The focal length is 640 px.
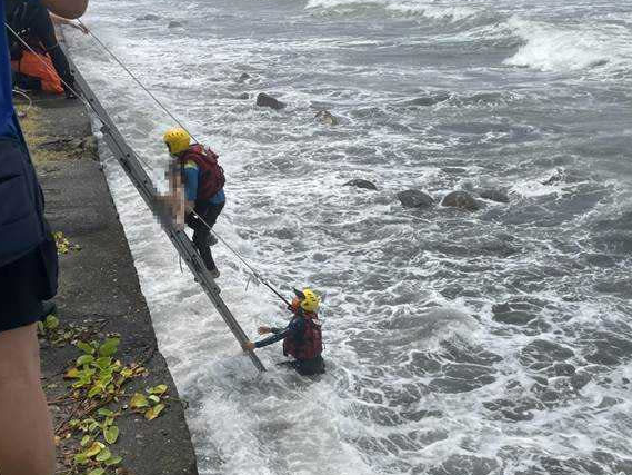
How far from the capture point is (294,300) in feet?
17.6

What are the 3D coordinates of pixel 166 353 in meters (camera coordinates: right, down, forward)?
(-1.24, 0.95, 5.24)

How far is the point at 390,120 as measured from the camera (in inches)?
556

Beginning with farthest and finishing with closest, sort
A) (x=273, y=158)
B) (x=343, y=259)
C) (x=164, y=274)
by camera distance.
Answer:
1. (x=273, y=158)
2. (x=343, y=259)
3. (x=164, y=274)

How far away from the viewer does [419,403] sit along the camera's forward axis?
17.4 ft

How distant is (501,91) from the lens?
16244 millimetres

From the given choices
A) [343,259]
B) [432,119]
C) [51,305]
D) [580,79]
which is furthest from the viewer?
[580,79]

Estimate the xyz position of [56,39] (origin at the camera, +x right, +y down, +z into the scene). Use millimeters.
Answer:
(-3750, -2852, 9224)

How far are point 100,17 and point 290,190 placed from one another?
29.0 m

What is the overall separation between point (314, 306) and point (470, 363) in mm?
1672

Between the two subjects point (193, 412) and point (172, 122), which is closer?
point (193, 412)

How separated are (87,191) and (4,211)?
5.53 m

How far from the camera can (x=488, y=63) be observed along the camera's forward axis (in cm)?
2011

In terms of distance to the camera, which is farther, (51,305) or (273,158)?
(273,158)

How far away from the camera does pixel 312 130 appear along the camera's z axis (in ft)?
43.9

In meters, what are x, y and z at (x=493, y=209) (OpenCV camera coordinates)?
(2.60, -0.41, 9.43)

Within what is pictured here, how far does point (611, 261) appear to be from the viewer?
789 centimetres

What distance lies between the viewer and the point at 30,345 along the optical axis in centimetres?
190

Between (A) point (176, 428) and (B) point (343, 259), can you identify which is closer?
(A) point (176, 428)

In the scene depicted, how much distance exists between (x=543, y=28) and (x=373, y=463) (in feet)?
68.7

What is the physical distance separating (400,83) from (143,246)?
12.0 metres

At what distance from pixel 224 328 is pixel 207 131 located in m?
8.07

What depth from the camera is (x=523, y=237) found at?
856 centimetres
